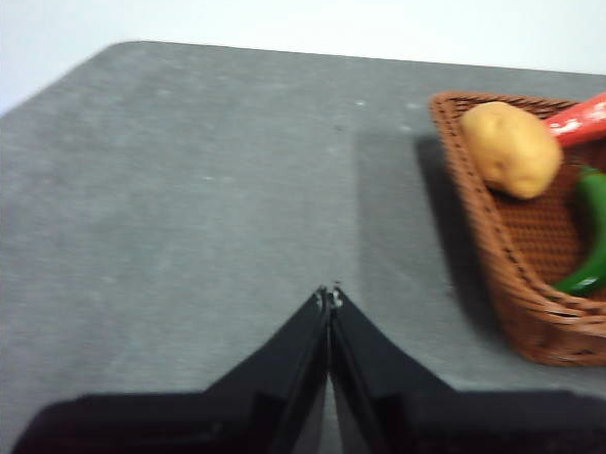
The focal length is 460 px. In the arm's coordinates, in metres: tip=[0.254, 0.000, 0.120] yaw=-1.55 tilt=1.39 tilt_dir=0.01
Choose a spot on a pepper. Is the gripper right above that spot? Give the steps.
Pepper: pixel (605, 231)
Going straight down, the gripper lands: below the picture
Gap right in the picture ≈ 0.194 m
Gap up in the picture ≈ 0.164 m
Picture right, in the arm's axes = (cos(yaw), sin(yaw)) = (cos(-1.55), sin(-1.55)) = (0.021, -1.000)
Picture up, in the arm's axes = (-sin(yaw), cos(yaw)) = (1.000, 0.021)
Move = gap right * picture right + gap up * picture up = 0.194 * (0.021, -1.000) + 0.164 * (1.000, 0.021) = (0.168, -0.191) m
New position = tip + move = (0.254, 0.000) + (0.168, -0.191) = (0.422, -0.191) m
Distance to move = sqrt(0.168^2 + (-0.191)^2) = 0.254 m
Lined up (within 0.02 m)? 0.254 >= 0.02, so no
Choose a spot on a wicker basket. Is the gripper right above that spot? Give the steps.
Wicker basket: pixel (485, 260)
Going straight down, the gripper lands: below the picture
Gap right in the picture ≈ 0.090 m
Gap up in the picture ≈ 0.102 m
Picture right, in the arm's axes = (cos(yaw), sin(yaw)) = (cos(-1.55), sin(-1.55)) = (0.021, -1.000)
Picture up, in the arm's axes = (-sin(yaw), cos(yaw)) = (1.000, 0.021)
Move = gap right * picture right + gap up * picture up = 0.090 * (0.021, -1.000) + 0.102 * (1.000, 0.021) = (0.104, -0.088) m
New position = tip + move = (0.254, 0.000) + (0.104, -0.088) = (0.358, -0.088) m
Distance to move = sqrt(0.104^2 + (-0.088)^2) = 0.136 m
Lined up (within 0.02 m)? 0.136 >= 0.02, so no
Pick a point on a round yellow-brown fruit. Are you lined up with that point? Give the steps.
Round yellow-brown fruit: pixel (515, 147)
Going straight down, the gripper lands: below the picture
Gap right in the picture ≈ 0.146 m
Gap up in the picture ≈ 0.231 m
Picture right, in the arm's axes = (cos(yaw), sin(yaw)) = (cos(-1.55), sin(-1.55)) = (0.021, -1.000)
Picture up, in the arm's axes = (-sin(yaw), cos(yaw)) = (1.000, 0.021)
Move = gap right * picture right + gap up * picture up = 0.146 * (0.021, -1.000) + 0.231 * (1.000, 0.021) = (0.234, -0.141) m
New position = tip + move = (0.254, 0.000) + (0.234, -0.141) = (0.488, -0.141) m
Distance to move = sqrt(0.234^2 + (-0.141)^2) = 0.273 m
Lined up (within 0.02 m)? 0.273 >= 0.02, so no
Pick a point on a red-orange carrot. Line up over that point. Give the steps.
Red-orange carrot: pixel (597, 116)
Going straight down, the gripper lands: below the picture
Gap right in the picture ≈ 0.237 m
Gap up in the picture ≈ 0.292 m
Picture right, in the arm's axes = (cos(yaw), sin(yaw)) = (cos(-1.55), sin(-1.55)) = (0.021, -1.000)
Picture up, in the arm's axes = (-sin(yaw), cos(yaw)) = (1.000, 0.021)
Move = gap right * picture right + gap up * picture up = 0.237 * (0.021, -1.000) + 0.292 * (1.000, 0.021) = (0.297, -0.231) m
New position = tip + move = (0.254, 0.000) + (0.297, -0.231) = (0.551, -0.231) m
Distance to move = sqrt(0.297^2 + (-0.231)^2) = 0.376 m
Lined up already (within 0.02 m)? 0.376 >= 0.02, so no
